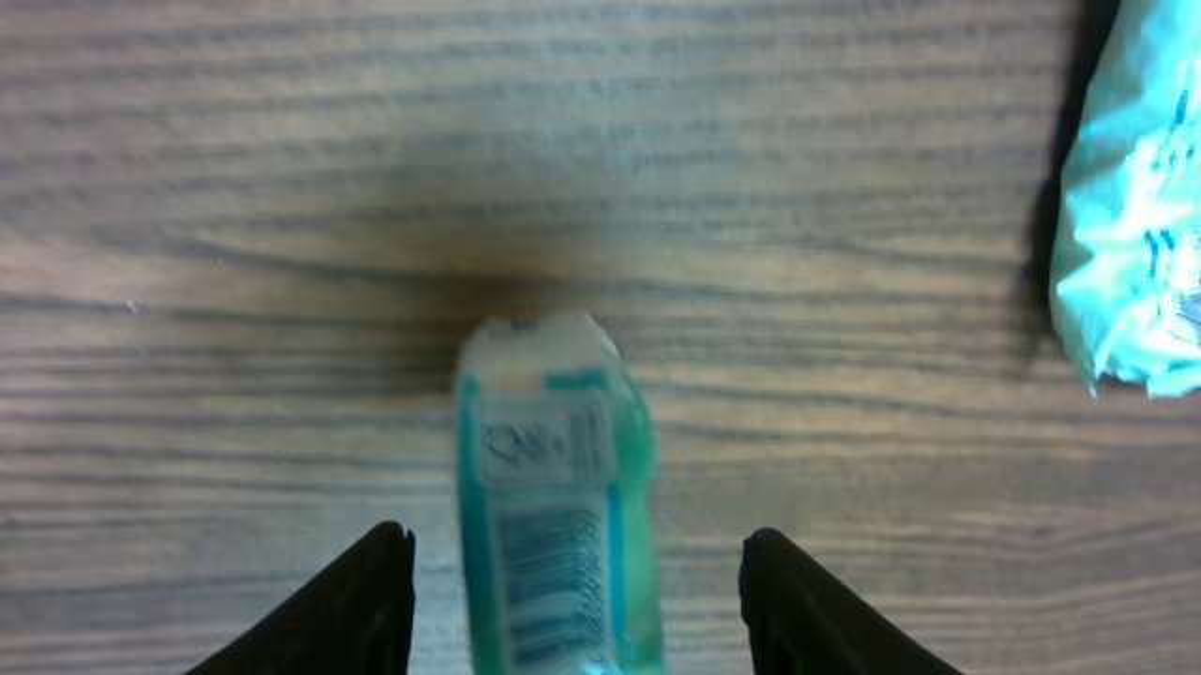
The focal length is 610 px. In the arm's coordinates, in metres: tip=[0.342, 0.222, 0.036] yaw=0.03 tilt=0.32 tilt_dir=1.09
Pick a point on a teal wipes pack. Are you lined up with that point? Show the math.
Teal wipes pack: pixel (1128, 244)
Where the gripper would land: (565, 464)
Gap right in the image ≈ 0.113 m
Gap up in the image ≈ 0.049 m
Image right, in the arm's axes = (cos(yaw), sin(yaw)) = (cos(0.03), sin(0.03)) = (1.000, 0.030)
Image up, in the arm's axes = (-sin(yaw), cos(yaw)) = (-0.030, 1.000)
Move = gap right * image right + gap up * image up = 0.113 * (1.000, 0.030) + 0.049 * (-0.030, 1.000) = (0.112, 0.052) m
Target = tip + move = (0.342, 0.222) + (0.112, 0.052) = (0.454, 0.274) m
Length of the move = sqrt(0.112^2 + 0.052^2) = 0.123 m
Lined up (within 0.02 m)? 0.123 >= 0.02, so no
